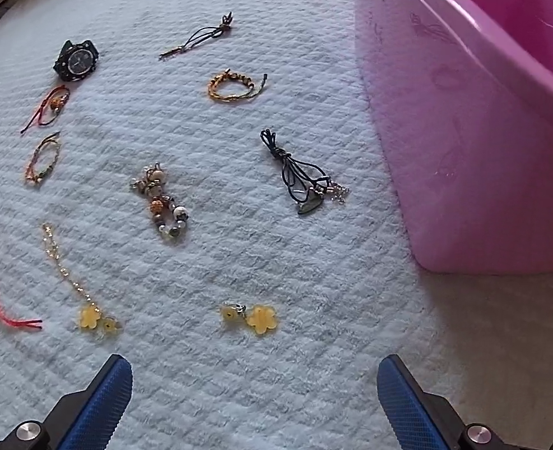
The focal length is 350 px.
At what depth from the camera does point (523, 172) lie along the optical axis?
0.113 meters

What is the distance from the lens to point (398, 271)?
0.804 ft

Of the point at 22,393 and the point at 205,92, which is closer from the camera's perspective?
the point at 22,393

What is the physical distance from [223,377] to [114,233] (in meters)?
0.154

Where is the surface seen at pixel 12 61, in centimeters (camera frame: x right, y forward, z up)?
(-52.0, 49.1, 36.3)

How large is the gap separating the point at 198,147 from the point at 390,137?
6.72 inches

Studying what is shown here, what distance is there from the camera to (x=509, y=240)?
175 mm

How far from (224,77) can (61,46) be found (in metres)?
0.368

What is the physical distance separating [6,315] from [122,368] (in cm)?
24.4

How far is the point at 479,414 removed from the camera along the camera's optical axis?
0.611 feet

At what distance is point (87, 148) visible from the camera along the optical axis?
0.328 meters

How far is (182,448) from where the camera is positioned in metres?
0.188

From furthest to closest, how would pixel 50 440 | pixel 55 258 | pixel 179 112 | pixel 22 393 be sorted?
pixel 179 112 > pixel 55 258 > pixel 22 393 > pixel 50 440

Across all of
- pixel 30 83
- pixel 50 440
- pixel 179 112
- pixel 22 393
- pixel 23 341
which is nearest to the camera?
pixel 50 440

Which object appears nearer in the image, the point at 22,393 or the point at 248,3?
the point at 22,393

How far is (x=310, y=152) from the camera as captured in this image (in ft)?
0.997

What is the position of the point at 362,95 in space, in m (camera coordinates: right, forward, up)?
(0.092, 0.343, 0.140)

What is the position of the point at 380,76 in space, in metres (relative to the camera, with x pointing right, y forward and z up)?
(0.087, 0.264, 0.128)

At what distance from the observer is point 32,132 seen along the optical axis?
0.361m

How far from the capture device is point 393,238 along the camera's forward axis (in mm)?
259

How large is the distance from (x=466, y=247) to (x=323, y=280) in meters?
0.103

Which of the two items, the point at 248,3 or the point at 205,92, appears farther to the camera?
the point at 248,3

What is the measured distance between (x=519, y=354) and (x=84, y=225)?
1.260 ft
